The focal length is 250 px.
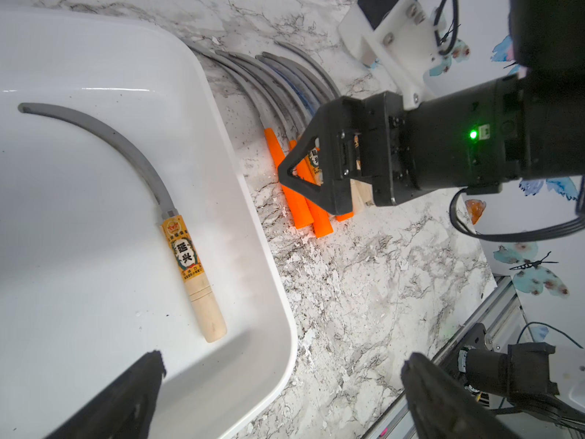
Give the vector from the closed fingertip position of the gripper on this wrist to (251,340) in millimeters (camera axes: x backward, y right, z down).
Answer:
(-191, -44, 82)

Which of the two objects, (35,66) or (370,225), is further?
(370,225)

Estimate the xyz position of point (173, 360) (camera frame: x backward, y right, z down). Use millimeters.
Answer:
(-238, -121, 133)

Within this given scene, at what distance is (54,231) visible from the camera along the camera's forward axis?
0.691ft

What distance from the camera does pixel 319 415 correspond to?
31.3 centimetres

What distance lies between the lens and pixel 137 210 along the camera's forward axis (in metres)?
0.251

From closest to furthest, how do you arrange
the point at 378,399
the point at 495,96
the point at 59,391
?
the point at 495,96, the point at 59,391, the point at 378,399

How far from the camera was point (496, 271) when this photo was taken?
67.9cm

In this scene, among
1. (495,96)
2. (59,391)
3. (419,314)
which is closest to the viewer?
(495,96)

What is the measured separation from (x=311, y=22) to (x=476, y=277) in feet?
2.040

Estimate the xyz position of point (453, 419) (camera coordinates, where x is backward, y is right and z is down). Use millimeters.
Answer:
(-63, 40, 47)

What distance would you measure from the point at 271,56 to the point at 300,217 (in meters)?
0.257

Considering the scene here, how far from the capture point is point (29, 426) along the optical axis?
0.582 feet

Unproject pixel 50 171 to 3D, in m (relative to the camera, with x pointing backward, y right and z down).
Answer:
(-0.218, -0.229, -0.042)

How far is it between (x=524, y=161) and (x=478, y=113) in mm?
34

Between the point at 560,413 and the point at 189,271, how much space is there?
529mm

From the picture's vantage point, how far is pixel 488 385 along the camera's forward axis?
42.2 centimetres

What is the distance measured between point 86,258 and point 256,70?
0.327 metres

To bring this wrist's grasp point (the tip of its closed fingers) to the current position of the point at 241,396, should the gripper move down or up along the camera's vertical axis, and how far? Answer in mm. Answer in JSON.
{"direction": "down", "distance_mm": 103}

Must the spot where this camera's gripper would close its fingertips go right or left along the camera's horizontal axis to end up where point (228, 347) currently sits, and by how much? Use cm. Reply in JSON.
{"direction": "left", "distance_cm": 6.7}

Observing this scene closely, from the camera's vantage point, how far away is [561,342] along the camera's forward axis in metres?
0.615

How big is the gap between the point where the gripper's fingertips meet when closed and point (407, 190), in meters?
0.137

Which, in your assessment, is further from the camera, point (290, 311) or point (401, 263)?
point (401, 263)

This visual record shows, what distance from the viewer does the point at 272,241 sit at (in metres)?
0.332

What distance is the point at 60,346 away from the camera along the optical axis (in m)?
0.196

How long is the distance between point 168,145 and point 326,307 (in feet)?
0.948

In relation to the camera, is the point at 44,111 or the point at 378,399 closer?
the point at 44,111
